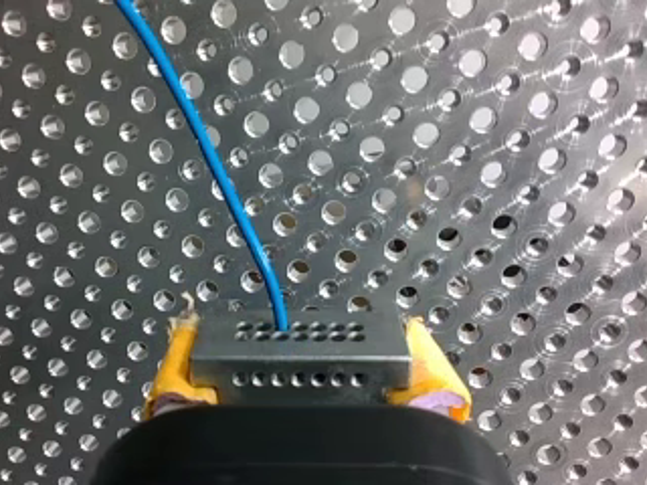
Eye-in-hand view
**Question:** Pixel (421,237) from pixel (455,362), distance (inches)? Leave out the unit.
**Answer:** 2.2

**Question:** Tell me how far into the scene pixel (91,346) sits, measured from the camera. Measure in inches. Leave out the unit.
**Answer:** 10.4

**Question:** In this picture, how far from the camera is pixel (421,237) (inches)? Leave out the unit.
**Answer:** 9.3

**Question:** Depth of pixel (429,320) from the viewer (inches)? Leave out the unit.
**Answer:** 9.7

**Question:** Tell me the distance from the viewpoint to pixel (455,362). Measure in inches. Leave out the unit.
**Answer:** 9.9

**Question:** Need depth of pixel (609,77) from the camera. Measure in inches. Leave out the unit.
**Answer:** 8.5

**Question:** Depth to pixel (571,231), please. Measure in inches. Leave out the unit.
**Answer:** 9.1

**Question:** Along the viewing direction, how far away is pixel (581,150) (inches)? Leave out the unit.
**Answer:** 8.8

